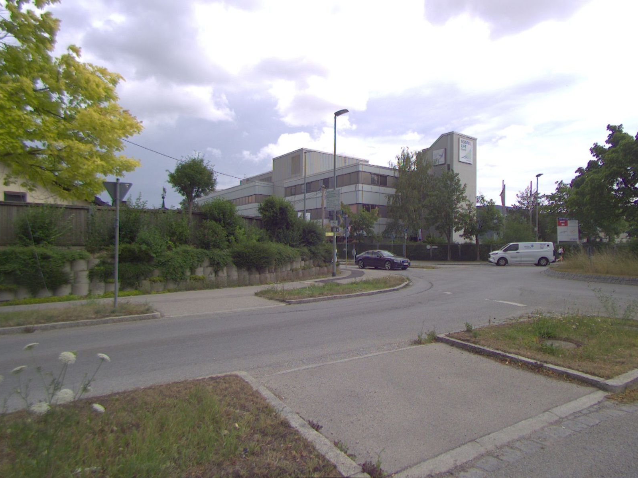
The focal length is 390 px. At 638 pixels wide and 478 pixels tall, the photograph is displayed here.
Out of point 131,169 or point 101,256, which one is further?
point 101,256

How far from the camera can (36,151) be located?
888 cm

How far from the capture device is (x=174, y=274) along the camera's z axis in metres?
15.1

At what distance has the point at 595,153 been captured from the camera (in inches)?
936

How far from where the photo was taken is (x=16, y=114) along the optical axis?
25.2ft

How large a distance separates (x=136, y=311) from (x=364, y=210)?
38.6 meters

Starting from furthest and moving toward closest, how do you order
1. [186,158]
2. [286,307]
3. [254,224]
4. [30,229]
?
1. [254,224]
2. [186,158]
3. [30,229]
4. [286,307]

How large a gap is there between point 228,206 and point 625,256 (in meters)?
19.9

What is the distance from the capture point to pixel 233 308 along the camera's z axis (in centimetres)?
919

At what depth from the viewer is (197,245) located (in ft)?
55.0

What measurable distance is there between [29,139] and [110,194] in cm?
170

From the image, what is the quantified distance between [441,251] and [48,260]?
3520 cm

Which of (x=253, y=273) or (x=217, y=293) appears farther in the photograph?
(x=253, y=273)

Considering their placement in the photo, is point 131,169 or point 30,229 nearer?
point 131,169

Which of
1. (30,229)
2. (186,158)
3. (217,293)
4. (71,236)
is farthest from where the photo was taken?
(186,158)

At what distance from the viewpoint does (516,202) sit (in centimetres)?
6873

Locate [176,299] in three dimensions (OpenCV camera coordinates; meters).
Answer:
(-3.95, 1.62, 11.06)

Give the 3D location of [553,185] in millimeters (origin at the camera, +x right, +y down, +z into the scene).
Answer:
(26432, -5755, 43095)

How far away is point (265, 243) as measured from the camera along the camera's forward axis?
57.7ft

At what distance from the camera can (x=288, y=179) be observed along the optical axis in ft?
230

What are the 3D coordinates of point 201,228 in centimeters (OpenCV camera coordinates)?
(-500, -41, 1700)

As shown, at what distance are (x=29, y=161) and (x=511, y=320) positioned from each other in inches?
410

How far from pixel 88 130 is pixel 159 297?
5.14 m
